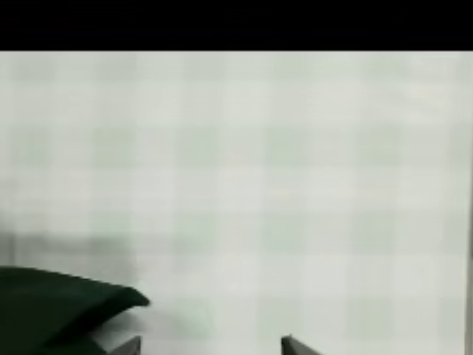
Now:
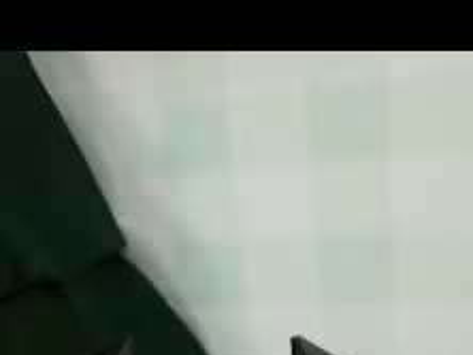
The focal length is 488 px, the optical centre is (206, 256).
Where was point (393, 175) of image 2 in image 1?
[303, 267]
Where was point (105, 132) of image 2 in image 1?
[137, 224]
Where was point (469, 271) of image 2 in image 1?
[340, 323]
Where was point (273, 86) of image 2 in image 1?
[242, 212]
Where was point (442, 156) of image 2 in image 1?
[327, 260]
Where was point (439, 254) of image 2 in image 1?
[325, 313]
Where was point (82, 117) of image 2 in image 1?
[123, 213]
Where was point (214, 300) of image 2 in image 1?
[193, 335]
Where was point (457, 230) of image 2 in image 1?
[334, 300]
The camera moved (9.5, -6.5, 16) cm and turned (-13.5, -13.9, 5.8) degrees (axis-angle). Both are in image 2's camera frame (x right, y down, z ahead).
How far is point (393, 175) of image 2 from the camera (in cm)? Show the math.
In image 1: (303, 267)
Lens distortion: small
Corrected for the turn = (303, 267) rotated by (13.5, 13.9, -5.8) degrees = (434, 128)
Shift in y = 128 − 175 = -47 px
Pixels from centre = 128 − 256 = -128 px
Depth = (focal length × move down − pixels from centre × move ahead) ÷ shift = (488 × (-6.5) − (-128) × 16) ÷ (-47) = (-3172 − (-2048)) ÷ (-47) = -1124 ÷ (-47) = 23.9 cm
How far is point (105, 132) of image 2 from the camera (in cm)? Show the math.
In image 1: (137, 224)
Lens distortion: small
Corrected for the turn = (137, 224) rotated by (13.5, 13.9, -5.8) degrees = (247, 106)
Shift in x = 247 − 105 = 142 px
Pixels from centre = 247 − 206 = 41 px
Depth = (focal length × move right − pixels from centre × move ahead) ÷ shift = (488 × 9.5 − 41 × 16) ÷ 142 = (4636 − 656) ÷ 142 = 3980 ÷ 142 = 28.0 cm
